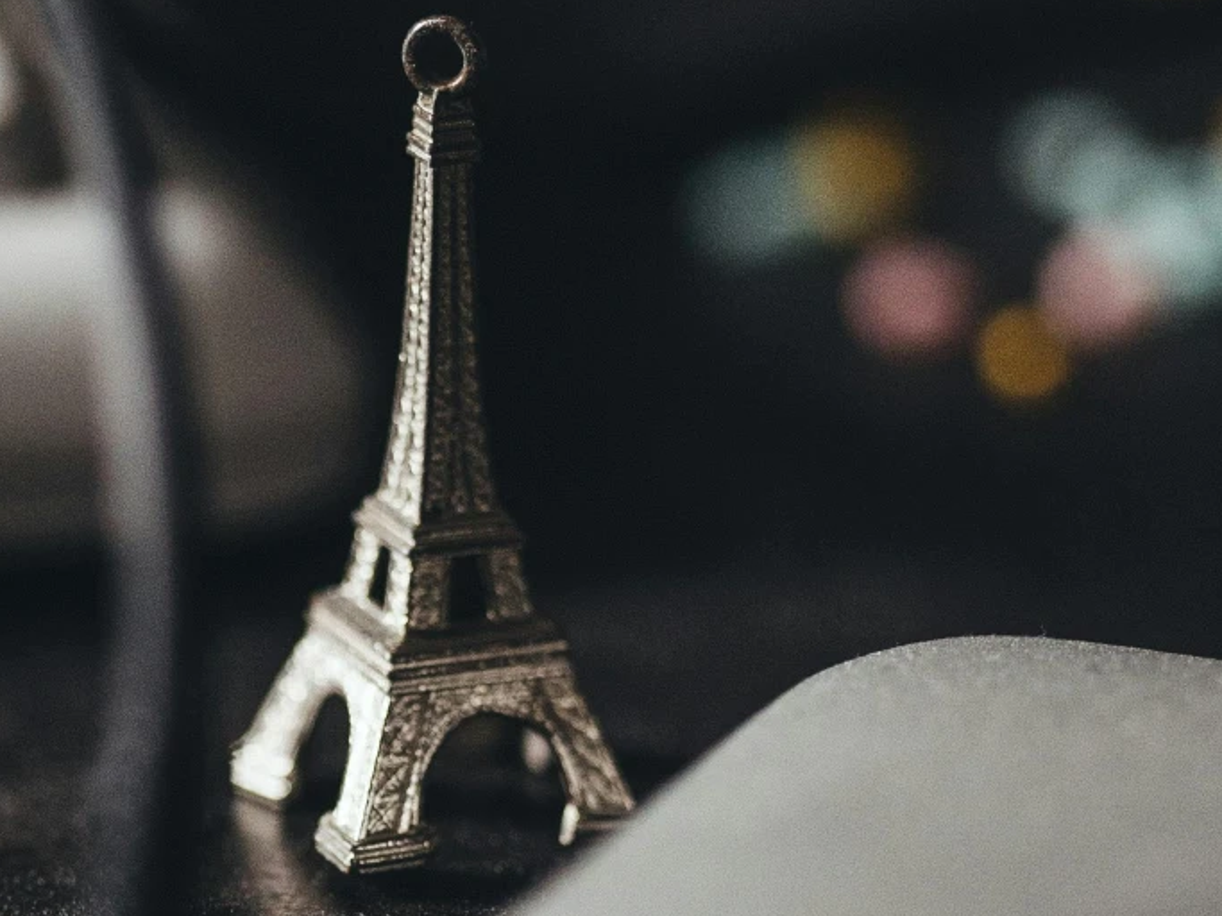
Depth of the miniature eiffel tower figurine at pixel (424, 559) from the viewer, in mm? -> Maybe 321 mm.
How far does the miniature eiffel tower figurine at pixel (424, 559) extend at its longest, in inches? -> It's about 1.7 in long.
